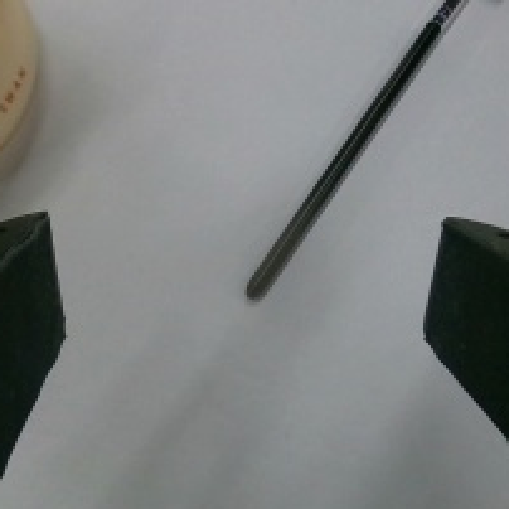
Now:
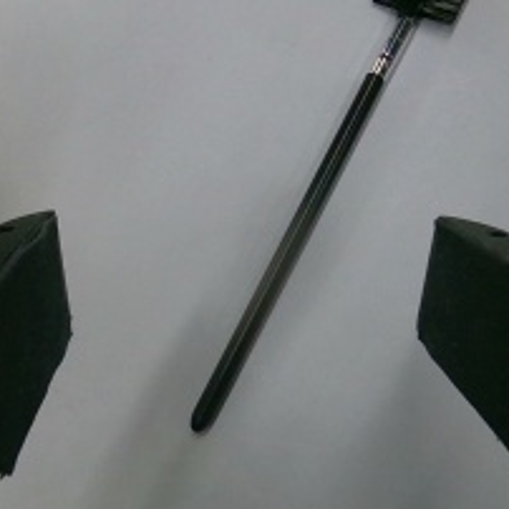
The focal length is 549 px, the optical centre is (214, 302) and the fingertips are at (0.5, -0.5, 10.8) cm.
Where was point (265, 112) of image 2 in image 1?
[336, 48]
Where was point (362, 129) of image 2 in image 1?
[410, 79]
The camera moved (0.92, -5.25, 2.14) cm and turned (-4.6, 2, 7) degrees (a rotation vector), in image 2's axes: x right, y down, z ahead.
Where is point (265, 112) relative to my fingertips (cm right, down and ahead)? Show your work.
In image 1: (336, 48)
Lens distortion: small
With the camera's turn undone = (336, 48) rotated by (4.6, -2, -7) degrees = (285, -18)
Disparity in y = -18 − 112 = -130 px
Pixels from centre = -18 − 302 = -320 px
Depth = (focal length × move down − pixels from centre × move ahead) ÷ disparity = (549 × (-5.25) − (-320) × 2.14) ÷ (-130) = (-2882.25 − (-684.8)) ÷ (-130) = -2197.45 ÷ (-130) = 16.9 cm
Right of the camera = (x − centre x) × depth ÷ focal length = (265 − 214) × 16.9 ÷ 549 = 1.6 cm
Down from the camera = (y − centre y) × depth ÷ focal length = (112 − 302) × 16.9 ÷ 549 = -5.8 cm
From the fingertips = (right, down, depth) − fingertips = (1.6, -5.8, 16.9) − (0.5, -0.5, 10.8) = (1.1, -5.3, 6.1) cm
Between the fingers? no
